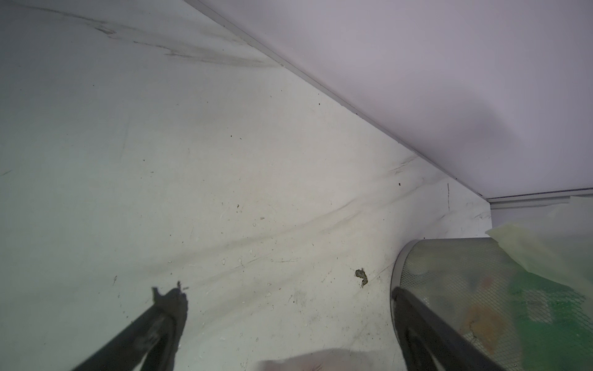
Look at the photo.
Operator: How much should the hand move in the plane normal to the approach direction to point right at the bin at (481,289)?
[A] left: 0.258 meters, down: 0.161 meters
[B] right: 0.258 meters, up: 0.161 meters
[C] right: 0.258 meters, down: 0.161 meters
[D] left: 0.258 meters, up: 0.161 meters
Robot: C
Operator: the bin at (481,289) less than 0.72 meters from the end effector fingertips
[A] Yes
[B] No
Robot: A
